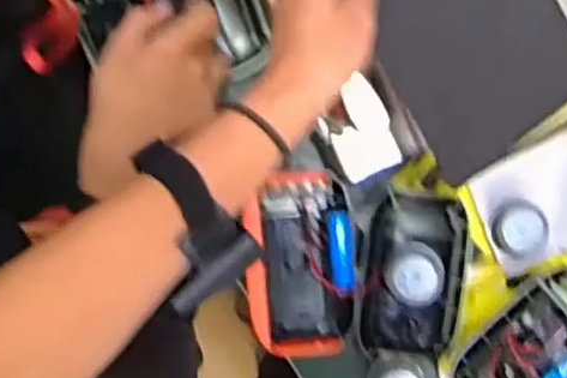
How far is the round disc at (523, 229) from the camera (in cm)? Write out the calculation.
Endpoints: (491, 229), (548, 229)
True size ≈ 5.5 cm
Size in the image = 548 - 491 = 57 px
Focal length ≈ 770 px
Depth = focal length · true size / size in the image = 770 · 5.5 / 57 = 74.3 cm
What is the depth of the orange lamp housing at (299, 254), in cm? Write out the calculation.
Endpoints: (290, 170), (300, 358)
True size ≈ 17.6 cm
Size in the image = √((300 - 290)² + (358 - 170)²) = 188 px
Depth = focal length · true size / size in the image = 770 · 17.6 / 188 = 72.1 cm
